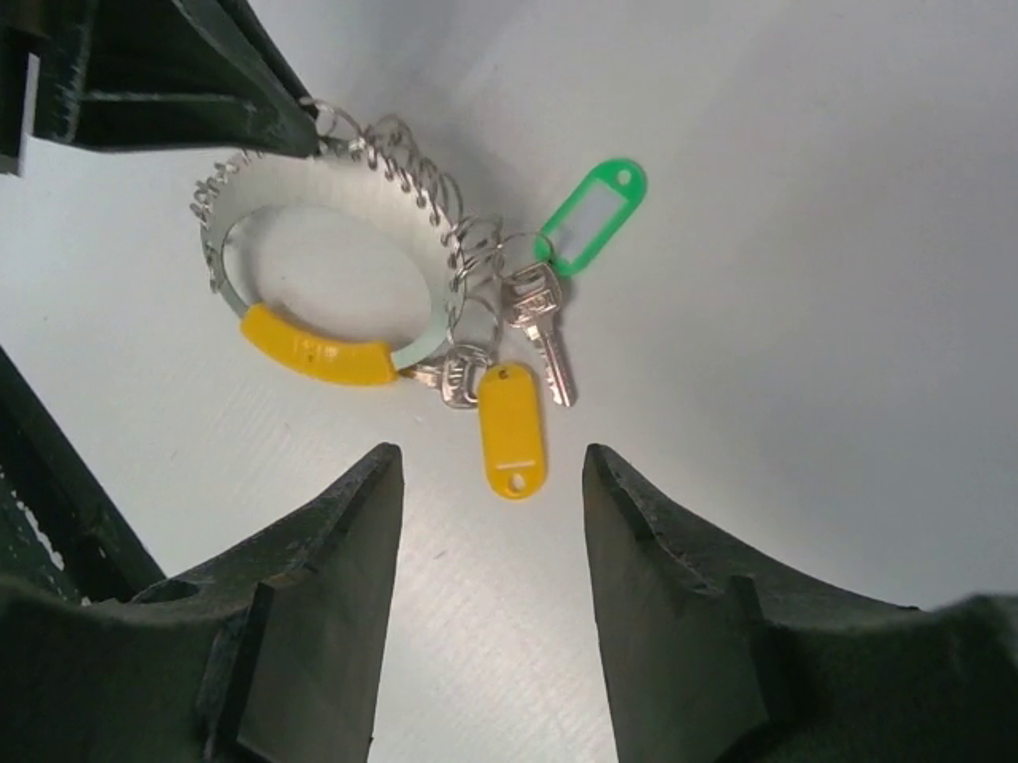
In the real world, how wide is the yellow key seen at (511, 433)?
24 millimetres
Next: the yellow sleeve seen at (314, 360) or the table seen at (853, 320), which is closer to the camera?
The table
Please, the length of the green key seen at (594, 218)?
46 millimetres
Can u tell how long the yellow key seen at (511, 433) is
49 millimetres
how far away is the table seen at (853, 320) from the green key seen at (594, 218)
92 millimetres
